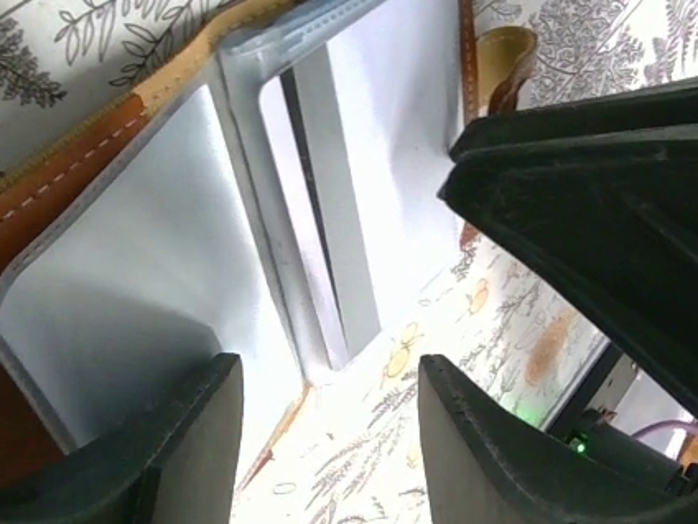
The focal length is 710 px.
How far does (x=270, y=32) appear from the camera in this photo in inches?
5.10

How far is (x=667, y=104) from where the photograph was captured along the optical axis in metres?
0.163

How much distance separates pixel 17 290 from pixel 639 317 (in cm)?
12.5

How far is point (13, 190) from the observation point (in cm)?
10.9

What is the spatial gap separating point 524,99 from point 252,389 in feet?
0.441

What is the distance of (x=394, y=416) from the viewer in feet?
0.837

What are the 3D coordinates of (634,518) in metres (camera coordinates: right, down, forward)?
(0.018, 0.016, 0.043)

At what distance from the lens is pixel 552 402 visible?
1.322 feet

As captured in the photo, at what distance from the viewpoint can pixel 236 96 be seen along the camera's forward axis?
0.428 feet

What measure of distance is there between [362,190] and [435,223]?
40 millimetres

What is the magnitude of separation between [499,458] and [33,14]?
0.092 m

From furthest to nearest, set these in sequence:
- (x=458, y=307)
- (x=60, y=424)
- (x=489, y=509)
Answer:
(x=458, y=307) → (x=60, y=424) → (x=489, y=509)

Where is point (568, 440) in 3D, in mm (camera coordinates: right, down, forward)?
(129, 105, 415)

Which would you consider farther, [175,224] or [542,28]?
[542,28]

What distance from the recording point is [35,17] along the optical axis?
0.106 m

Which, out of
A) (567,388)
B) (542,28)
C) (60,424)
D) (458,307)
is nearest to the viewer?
(60,424)

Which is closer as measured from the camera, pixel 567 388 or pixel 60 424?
pixel 60 424

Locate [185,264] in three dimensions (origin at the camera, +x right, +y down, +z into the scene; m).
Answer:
(-0.031, 0.001, 0.134)

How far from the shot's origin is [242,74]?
0.128m

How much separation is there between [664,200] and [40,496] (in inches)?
4.98

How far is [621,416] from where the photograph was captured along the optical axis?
50.2 cm

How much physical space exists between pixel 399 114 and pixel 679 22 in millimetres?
211

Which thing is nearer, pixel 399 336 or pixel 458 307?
pixel 399 336
